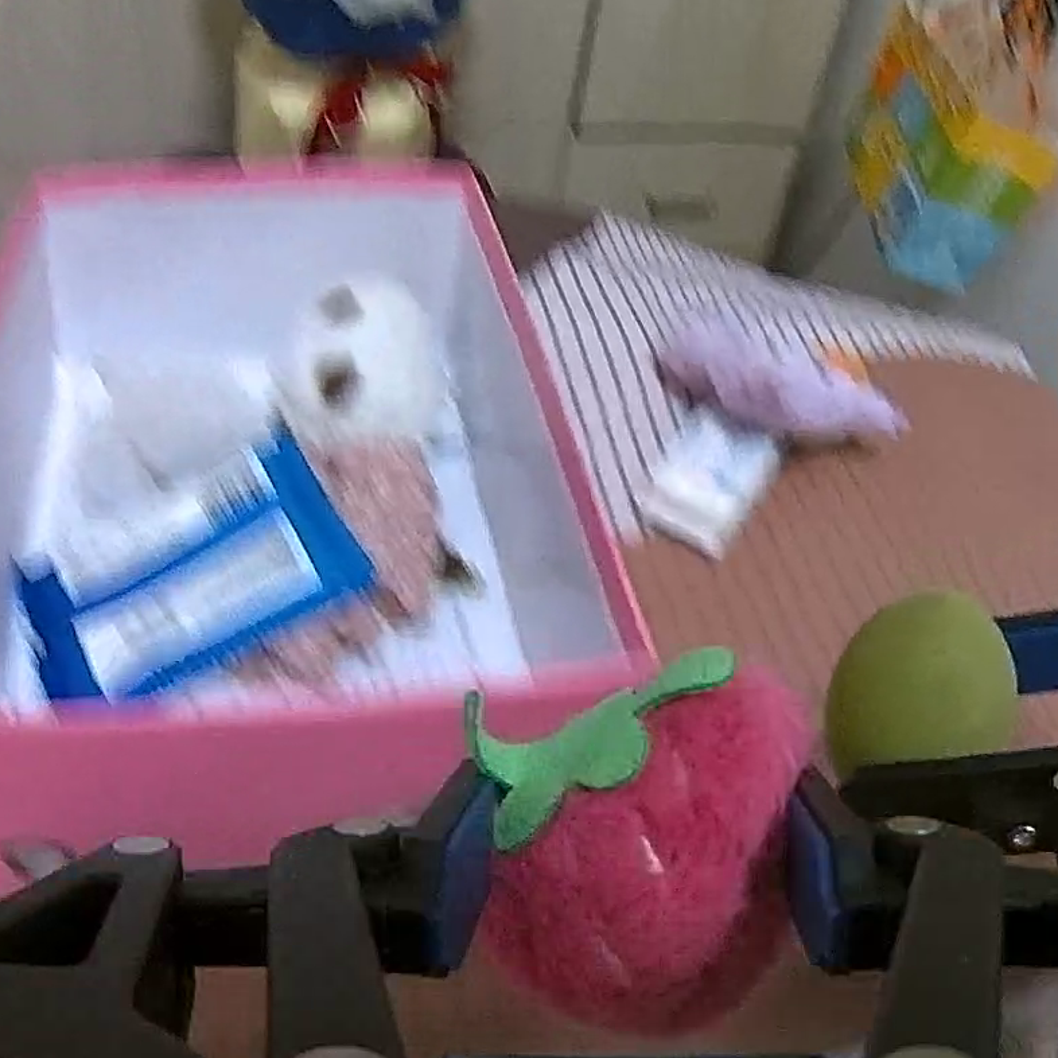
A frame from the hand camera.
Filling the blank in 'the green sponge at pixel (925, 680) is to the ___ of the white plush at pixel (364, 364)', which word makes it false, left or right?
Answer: left
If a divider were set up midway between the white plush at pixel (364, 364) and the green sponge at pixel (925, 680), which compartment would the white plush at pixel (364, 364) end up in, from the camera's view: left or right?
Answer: left
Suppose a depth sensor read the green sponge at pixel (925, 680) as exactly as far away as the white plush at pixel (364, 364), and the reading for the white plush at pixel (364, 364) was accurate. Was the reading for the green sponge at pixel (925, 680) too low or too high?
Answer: too high
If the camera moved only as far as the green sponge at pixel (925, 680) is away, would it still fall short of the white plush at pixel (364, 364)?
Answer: yes
